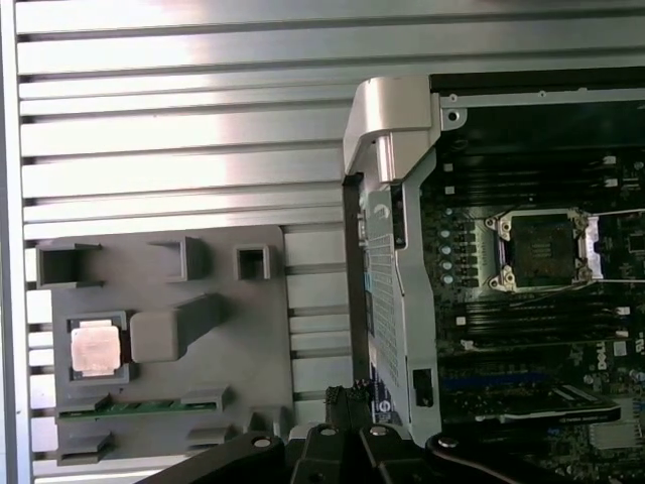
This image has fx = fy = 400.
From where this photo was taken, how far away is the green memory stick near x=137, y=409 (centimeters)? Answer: 34.7 centimeters
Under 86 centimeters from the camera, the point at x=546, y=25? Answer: Yes
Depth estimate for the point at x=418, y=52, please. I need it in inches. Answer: 15.3 inches
